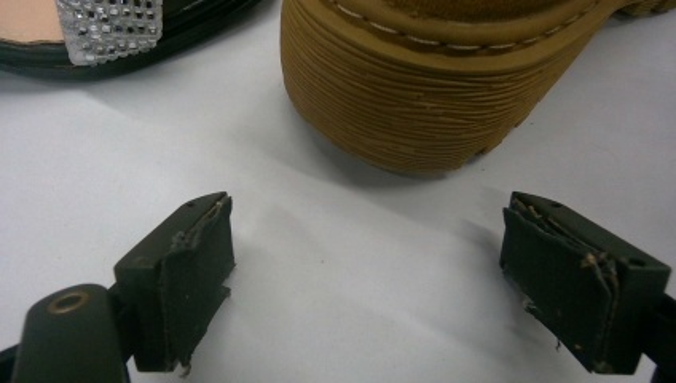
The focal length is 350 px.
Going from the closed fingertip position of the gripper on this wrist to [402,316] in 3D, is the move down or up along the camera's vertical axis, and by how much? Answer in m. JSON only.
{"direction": "down", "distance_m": 0.029}

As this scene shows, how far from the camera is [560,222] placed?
2.78 inches

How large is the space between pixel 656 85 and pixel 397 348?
0.15 meters

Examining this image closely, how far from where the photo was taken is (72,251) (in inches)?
4.13

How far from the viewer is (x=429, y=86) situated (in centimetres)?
7.8

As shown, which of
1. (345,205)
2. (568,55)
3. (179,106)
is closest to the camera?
(568,55)

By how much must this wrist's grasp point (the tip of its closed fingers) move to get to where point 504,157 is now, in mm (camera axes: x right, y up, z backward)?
(50, 19, -10)

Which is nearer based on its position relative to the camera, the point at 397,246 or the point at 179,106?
the point at 397,246

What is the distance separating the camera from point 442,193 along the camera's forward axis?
11.5 cm

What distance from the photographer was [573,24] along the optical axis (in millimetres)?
82

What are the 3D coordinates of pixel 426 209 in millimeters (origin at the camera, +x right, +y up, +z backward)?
(29, -6, -112)

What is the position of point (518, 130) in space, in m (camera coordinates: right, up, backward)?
(0.067, 0.023, -0.128)

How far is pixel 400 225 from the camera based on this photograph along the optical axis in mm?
110

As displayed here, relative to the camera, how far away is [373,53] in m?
0.08

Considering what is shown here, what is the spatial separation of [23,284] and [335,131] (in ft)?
0.33

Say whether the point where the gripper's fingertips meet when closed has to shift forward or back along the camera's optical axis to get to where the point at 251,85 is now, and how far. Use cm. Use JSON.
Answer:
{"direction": "forward", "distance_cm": 2.6}

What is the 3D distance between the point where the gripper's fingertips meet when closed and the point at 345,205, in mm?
7

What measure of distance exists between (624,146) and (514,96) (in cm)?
7.4

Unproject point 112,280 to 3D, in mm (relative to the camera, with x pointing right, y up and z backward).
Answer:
(-65, -26, -100)

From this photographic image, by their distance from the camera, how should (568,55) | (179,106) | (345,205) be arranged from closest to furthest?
(568,55), (345,205), (179,106)

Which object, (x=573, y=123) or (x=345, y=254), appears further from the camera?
(x=573, y=123)

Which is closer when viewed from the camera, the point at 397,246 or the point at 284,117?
the point at 397,246

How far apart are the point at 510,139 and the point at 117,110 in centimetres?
14.9

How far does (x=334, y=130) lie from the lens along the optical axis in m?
0.10

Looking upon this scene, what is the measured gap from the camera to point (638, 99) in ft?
0.44

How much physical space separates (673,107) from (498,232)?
9.4 centimetres
